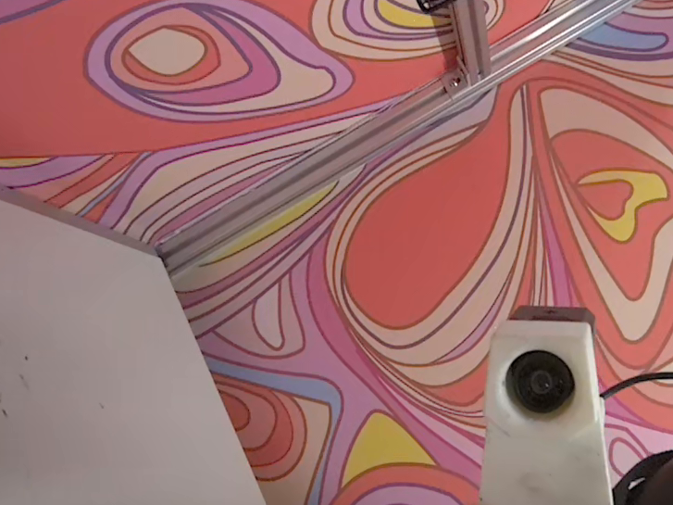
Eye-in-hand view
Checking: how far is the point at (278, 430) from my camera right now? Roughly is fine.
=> The camera is 80 cm from the point at (278, 430).
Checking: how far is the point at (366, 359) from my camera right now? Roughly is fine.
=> The camera is 78 cm from the point at (366, 359).
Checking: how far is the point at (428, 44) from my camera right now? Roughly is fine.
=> The camera is 73 cm from the point at (428, 44).
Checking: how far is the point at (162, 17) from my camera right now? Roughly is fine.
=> The camera is 57 cm from the point at (162, 17).
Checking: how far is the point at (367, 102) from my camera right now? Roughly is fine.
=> The camera is 78 cm from the point at (367, 102).
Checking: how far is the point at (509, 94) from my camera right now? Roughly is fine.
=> The camera is 79 cm from the point at (509, 94).
